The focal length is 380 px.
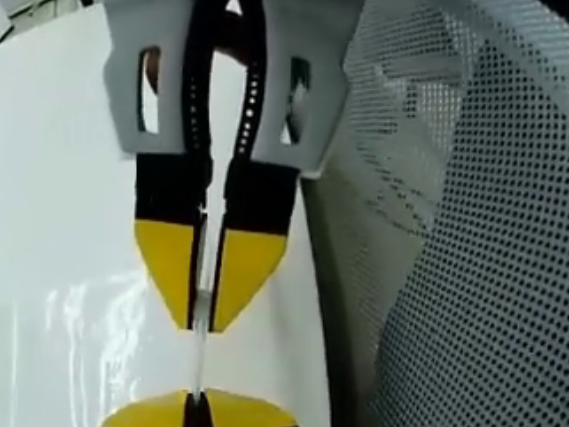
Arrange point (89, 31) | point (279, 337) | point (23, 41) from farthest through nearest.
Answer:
point (23, 41), point (89, 31), point (279, 337)

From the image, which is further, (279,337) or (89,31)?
(89,31)

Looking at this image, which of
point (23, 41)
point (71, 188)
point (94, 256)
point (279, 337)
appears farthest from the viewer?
point (23, 41)

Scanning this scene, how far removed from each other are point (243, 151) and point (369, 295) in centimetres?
13.3

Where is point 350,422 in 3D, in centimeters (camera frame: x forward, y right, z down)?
(18.4, 4.3, 11.3)

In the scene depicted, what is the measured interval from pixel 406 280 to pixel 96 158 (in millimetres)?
282

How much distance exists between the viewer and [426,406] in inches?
6.13

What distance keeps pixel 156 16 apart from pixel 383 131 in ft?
0.501

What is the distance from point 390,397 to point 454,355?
46 mm

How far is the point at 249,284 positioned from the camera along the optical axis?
0.135 meters

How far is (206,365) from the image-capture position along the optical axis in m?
0.196

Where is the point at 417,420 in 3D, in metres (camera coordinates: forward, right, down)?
(0.158, 0.072, 0.099)

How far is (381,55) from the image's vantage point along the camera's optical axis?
8.25 inches

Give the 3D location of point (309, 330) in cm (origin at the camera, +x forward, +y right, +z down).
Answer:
(20.6, 1.6, 6.5)

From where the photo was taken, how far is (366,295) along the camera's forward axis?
218mm

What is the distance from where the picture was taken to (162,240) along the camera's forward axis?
126mm

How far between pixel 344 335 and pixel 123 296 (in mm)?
144

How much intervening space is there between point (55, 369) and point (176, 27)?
21.6cm

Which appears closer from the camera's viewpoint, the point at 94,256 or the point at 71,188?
the point at 94,256

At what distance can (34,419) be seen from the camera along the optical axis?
17.1cm

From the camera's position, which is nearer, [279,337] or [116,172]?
[279,337]

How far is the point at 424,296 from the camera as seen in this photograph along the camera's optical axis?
17.9 centimetres

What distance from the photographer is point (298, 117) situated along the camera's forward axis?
11.8 centimetres
